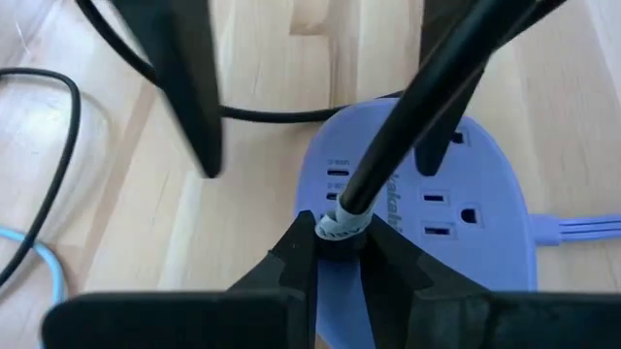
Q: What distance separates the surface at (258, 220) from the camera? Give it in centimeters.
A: 15.9 cm
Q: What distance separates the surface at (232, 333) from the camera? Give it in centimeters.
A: 3.4 cm
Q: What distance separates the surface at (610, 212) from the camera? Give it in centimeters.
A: 14.4 cm
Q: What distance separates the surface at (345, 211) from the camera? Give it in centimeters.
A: 8.0 cm
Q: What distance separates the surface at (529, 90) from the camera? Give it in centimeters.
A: 17.3 cm
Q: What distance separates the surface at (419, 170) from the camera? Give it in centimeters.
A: 12.0 cm
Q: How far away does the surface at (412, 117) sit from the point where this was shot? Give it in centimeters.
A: 5.9 cm
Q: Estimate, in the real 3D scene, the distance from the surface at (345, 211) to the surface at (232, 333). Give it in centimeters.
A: 5.0 cm
